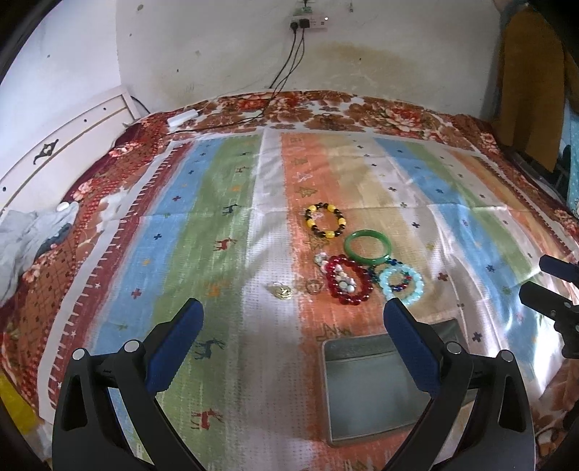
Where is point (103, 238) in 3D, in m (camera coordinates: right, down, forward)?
(-0.396, -0.002, 0.339)

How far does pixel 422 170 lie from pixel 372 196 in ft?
0.829

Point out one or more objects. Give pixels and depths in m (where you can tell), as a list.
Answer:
- green bangle (368, 245)
- striped cloth (224, 225): 0.361 m
- brown garment (528, 80)
- red bead bracelet (349, 279)
- light blue bead bracelet (401, 282)
- silver tin (376, 384): 0.187 m

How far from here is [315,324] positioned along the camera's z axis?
246mm

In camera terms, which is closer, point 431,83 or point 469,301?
point 469,301

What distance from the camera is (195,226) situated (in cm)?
36.0

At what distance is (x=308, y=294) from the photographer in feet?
0.901

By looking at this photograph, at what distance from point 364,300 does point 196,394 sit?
0.229m

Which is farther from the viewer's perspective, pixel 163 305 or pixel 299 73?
pixel 299 73

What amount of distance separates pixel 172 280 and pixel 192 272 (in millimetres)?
33

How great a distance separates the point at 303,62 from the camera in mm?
783

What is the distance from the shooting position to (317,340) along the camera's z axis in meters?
0.231

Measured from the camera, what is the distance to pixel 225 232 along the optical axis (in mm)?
349

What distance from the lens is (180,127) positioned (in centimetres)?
76.0

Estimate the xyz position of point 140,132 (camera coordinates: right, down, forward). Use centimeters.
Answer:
(-66.9, -46.7, 72.4)

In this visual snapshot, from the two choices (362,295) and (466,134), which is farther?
(466,134)

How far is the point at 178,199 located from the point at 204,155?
0.224 m

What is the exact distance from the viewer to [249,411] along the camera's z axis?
0.167 m
